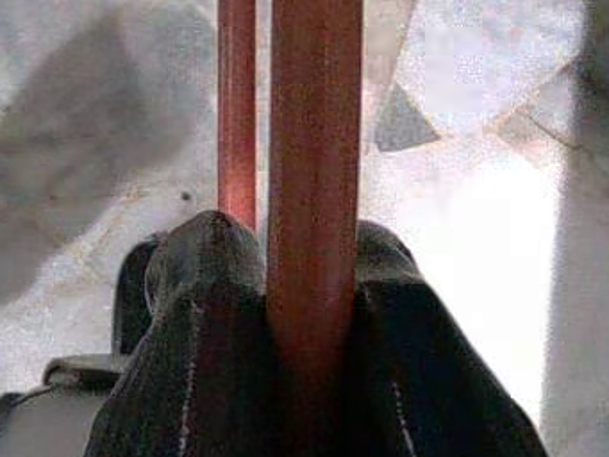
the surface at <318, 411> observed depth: 0.07 m.
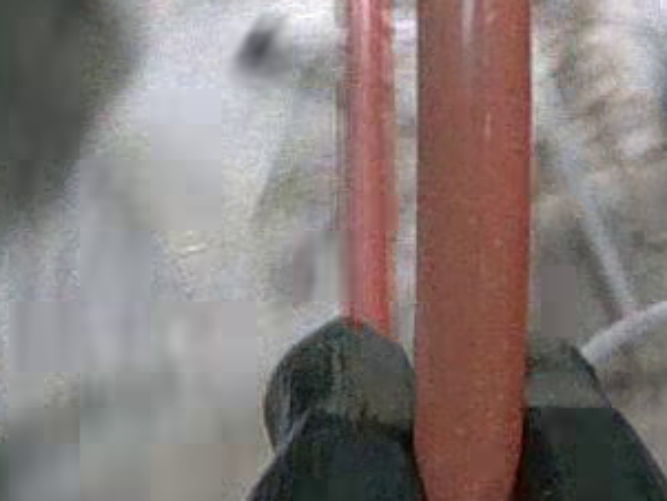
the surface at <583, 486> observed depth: 0.06 m.
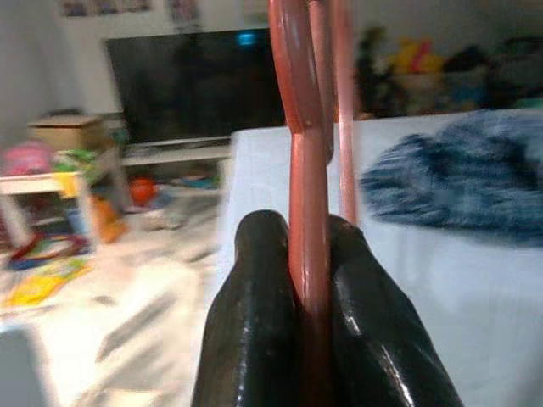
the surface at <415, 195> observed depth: 0.35 m.
